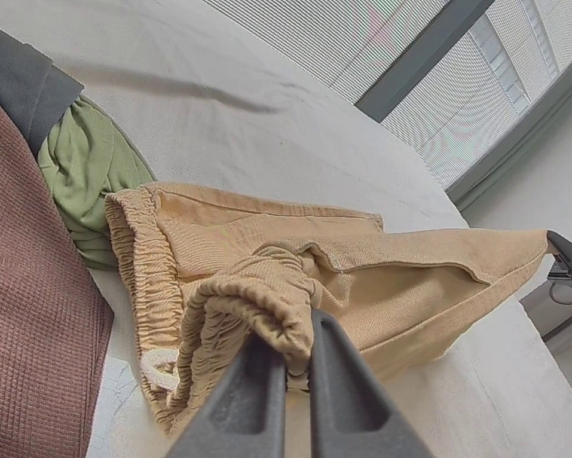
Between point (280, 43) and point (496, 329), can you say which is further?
point (280, 43)

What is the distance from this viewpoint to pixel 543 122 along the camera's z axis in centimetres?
152.1

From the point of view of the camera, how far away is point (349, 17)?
1.04 metres

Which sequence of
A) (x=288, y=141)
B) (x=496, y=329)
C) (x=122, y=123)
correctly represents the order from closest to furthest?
(x=122, y=123), (x=288, y=141), (x=496, y=329)

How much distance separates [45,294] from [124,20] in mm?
464

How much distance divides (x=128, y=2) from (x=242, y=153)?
40.1 centimetres

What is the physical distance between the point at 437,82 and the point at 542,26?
2.568 feet

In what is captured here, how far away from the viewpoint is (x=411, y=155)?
4.600 ft

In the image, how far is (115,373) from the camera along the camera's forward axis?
0.17 metres

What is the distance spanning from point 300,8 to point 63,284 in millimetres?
1207

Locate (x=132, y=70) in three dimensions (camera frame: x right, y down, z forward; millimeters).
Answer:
(-199, -192, 333)

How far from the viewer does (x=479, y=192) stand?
73.04 inches

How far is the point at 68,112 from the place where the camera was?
0.20 m

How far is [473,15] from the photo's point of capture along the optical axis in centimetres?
102.1

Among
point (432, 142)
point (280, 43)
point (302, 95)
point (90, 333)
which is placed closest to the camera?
point (90, 333)

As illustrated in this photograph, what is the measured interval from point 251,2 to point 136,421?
121.0 cm

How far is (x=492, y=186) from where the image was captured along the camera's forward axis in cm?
182.6

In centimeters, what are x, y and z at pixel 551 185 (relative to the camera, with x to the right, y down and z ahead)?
(165.3, -17.9, 154.8)

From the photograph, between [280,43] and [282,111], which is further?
[280,43]

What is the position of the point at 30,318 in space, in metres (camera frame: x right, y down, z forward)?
(-0.131, 0.053, 0.135)

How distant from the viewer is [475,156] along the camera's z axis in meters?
1.81

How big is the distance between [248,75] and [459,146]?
1.60 m

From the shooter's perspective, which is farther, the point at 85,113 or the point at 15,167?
the point at 85,113
